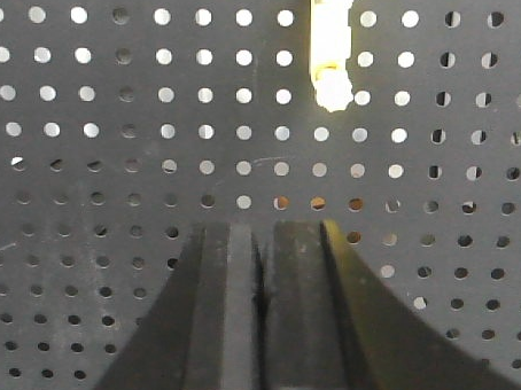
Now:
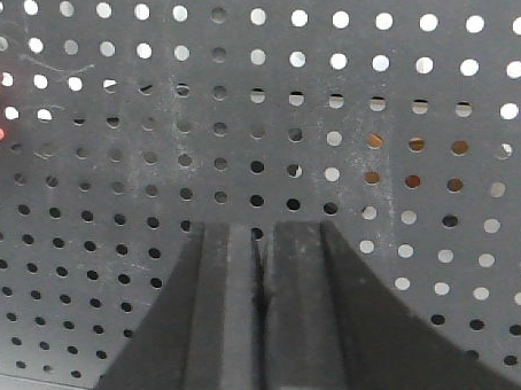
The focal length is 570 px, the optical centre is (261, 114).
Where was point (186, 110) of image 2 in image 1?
[106, 278]
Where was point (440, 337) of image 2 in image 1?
on the gripper
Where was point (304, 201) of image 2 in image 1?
hidden
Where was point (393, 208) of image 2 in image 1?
hidden
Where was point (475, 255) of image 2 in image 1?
hidden
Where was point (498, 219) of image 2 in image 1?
hidden
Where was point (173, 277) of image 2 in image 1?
on the gripper
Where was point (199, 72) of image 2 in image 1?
[117, 247]
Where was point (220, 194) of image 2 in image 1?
hidden
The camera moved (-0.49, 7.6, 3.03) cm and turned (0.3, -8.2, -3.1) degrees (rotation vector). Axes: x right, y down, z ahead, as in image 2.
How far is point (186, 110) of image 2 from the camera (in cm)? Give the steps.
Same point in image 1: (106, 278)
Lens distortion: small
Without the rotation = (106, 278) rotated by (-0.3, 8.2, 3.1) degrees = (182, 270)
Parallax in y = 270 − 110 = 160 px
Pixels from centre = 270 − 114 = 156 px
Depth = (focal length × move down − pixels from centre × move ahead) / parallax = (570 × 7.6 − 156 × 3.03) / 160 = (4332 − 472.68) / 160 = 3859.32 / 160 = 24.1 cm
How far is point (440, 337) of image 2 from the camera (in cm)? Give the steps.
Same point in image 1: it moves with the camera, so can't triangulate
Depth by eye ≈ 7.6 cm
